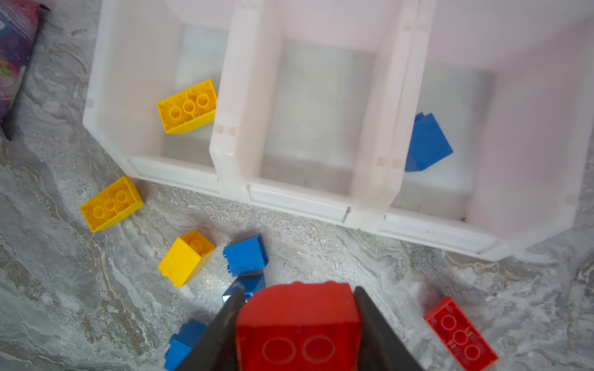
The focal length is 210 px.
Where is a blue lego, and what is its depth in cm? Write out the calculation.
Position in the image: (246, 257)
Edges: (228, 261), (265, 250)
Apparent span = √((265 − 228)² + (261 − 250)²) = 39 px
Physical span ≈ 4.1 cm
Distance = focal length × physical span ÷ apparent span = 210 × 4.1 ÷ 39 = 22.1 cm
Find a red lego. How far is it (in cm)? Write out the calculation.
Position in the image: (467, 345)
Edges: (447, 348), (474, 326)
Apparent span = √((474 − 447)² + (348 − 326)²) = 35 px
Physical span ≈ 3.1 cm
Distance = focal length × physical span ÷ apparent span = 210 × 3.1 ÷ 35 = 18.6 cm
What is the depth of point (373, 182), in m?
0.146
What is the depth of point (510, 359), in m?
0.210
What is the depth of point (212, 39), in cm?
23.8
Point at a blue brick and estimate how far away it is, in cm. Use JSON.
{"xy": [252, 282], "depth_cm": 21.6}
